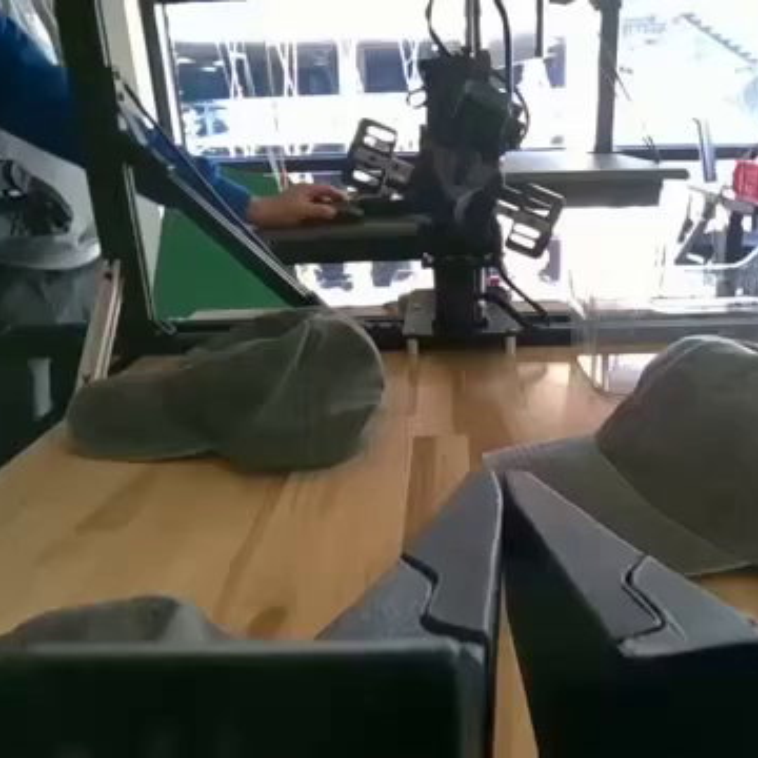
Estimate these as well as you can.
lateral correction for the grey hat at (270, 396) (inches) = left by 5.6
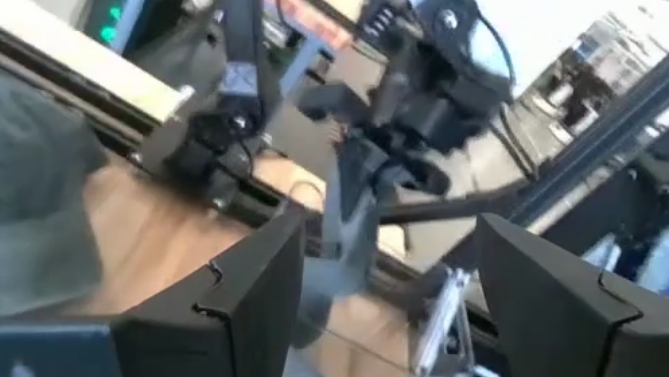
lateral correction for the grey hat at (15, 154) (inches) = left by 11.7
